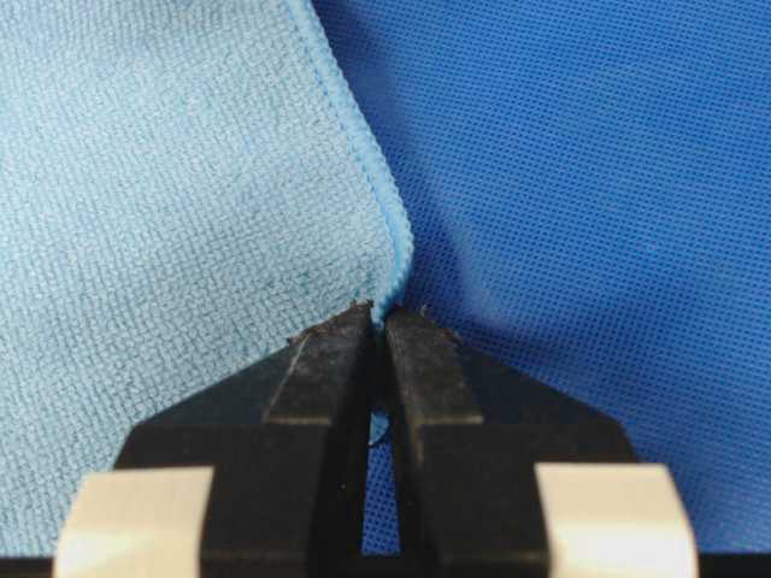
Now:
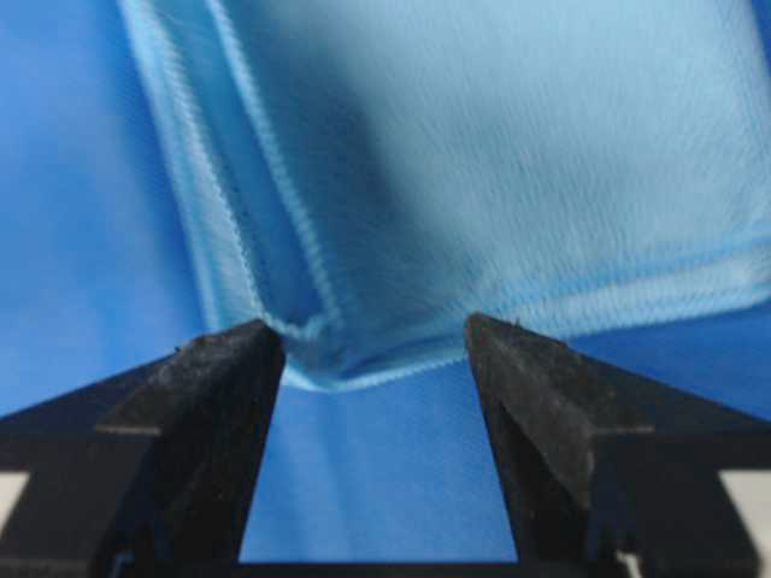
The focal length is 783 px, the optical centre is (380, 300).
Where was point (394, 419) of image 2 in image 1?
out of view
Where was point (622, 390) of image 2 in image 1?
on the gripper
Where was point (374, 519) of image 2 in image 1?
out of view
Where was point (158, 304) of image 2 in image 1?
out of view
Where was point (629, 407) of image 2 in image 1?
on the gripper
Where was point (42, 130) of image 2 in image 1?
out of view
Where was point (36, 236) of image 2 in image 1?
out of view
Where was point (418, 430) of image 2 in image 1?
out of view
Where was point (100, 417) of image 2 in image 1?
on the gripper
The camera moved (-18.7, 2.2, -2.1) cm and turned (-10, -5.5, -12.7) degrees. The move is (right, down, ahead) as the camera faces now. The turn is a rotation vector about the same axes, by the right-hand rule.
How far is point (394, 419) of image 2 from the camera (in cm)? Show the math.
Match in image 1: out of view, so can't triangulate
Estimated depth ≈ 19.4 cm
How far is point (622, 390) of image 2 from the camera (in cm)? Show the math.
Match in image 1: it moves with the camera, so can't triangulate
Estimated depth ≈ 9.9 cm
